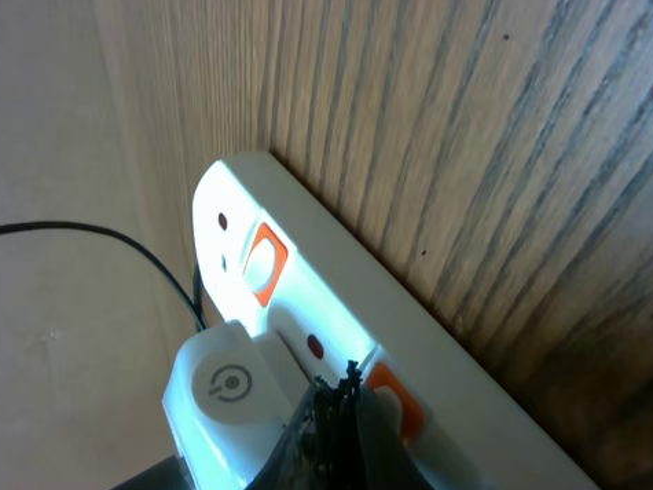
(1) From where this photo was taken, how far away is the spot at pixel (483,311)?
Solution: 96 mm.
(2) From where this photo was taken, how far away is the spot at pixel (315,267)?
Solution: 115 mm.
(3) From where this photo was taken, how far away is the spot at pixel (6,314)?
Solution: 464 mm.
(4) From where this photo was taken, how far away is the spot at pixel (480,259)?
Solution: 92 mm.
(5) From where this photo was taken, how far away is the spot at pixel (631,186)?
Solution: 63 mm.
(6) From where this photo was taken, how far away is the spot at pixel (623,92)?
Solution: 60 mm.
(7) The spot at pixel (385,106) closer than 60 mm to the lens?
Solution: No.
